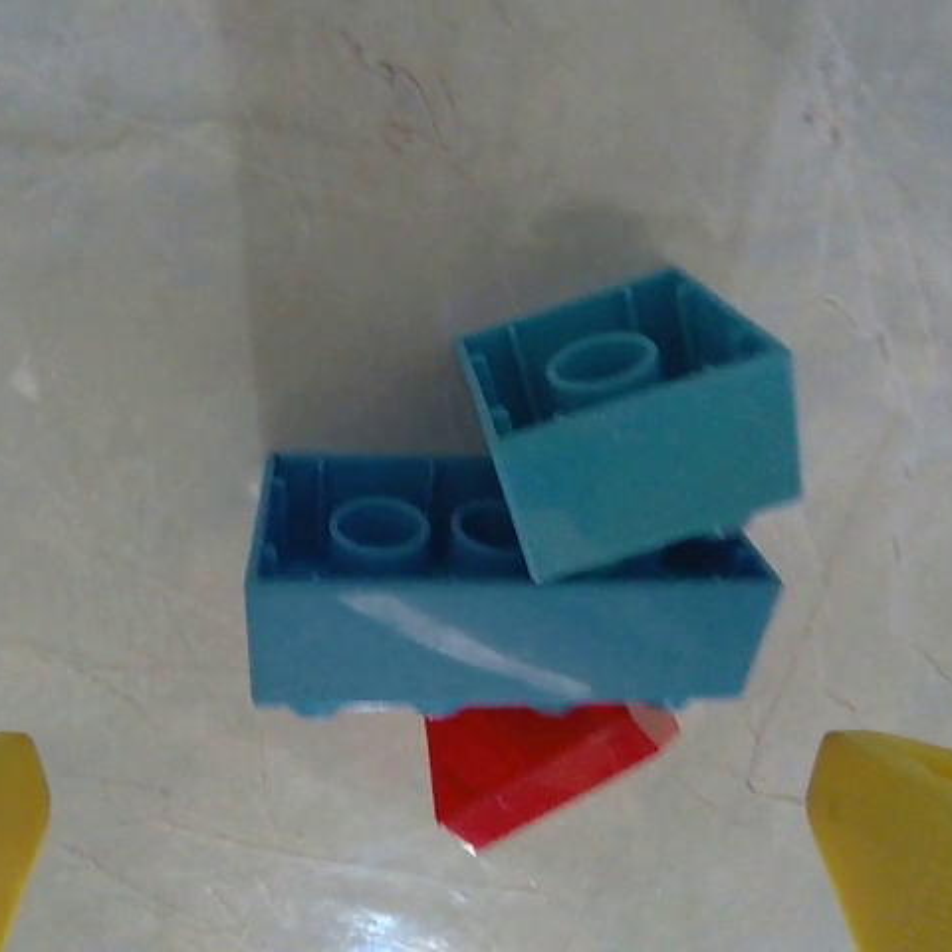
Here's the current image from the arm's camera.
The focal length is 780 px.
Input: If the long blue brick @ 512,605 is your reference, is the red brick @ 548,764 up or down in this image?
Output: down
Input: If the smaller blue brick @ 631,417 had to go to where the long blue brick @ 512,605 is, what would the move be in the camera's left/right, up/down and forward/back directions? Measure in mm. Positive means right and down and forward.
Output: (-11, 21, 11)
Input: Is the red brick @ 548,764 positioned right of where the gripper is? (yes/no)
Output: Yes.
